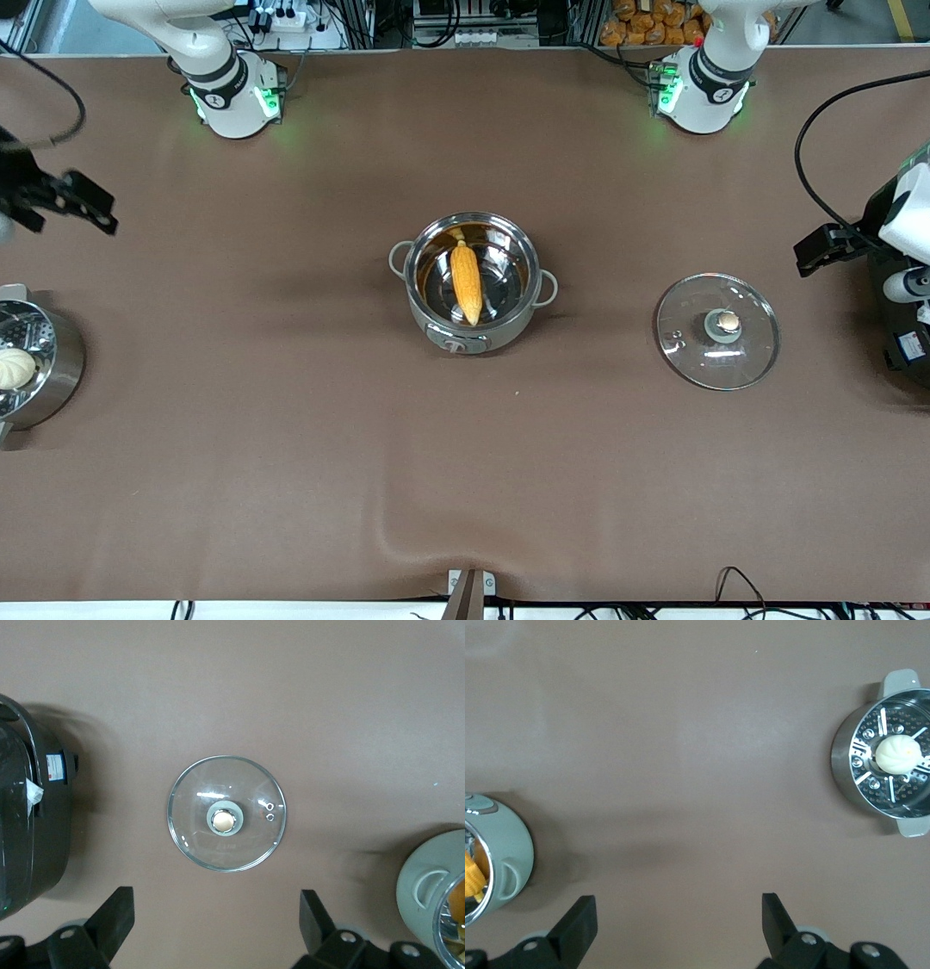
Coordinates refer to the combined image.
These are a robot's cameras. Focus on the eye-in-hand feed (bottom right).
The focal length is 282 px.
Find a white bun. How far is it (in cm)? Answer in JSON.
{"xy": [898, 753], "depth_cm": 53.7}
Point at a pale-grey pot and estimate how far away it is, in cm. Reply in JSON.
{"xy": [497, 857], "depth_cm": 49.0}
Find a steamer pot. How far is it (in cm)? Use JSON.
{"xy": [848, 758], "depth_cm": 50.9}
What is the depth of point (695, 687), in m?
0.572
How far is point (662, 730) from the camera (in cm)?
58.2
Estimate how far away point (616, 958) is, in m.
0.639
